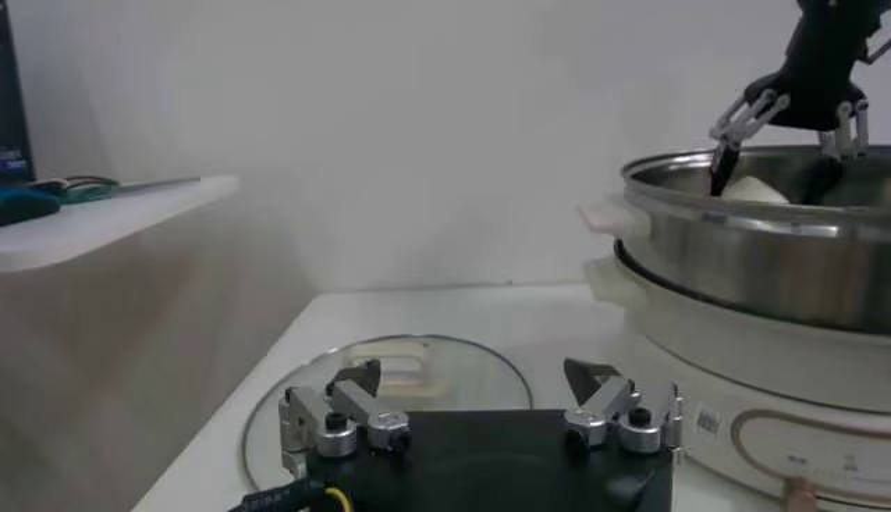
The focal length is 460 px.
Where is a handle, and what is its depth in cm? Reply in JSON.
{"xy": [614, 217], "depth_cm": 36.2}
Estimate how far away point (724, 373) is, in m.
0.32
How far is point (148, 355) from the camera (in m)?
0.84
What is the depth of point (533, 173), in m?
0.68
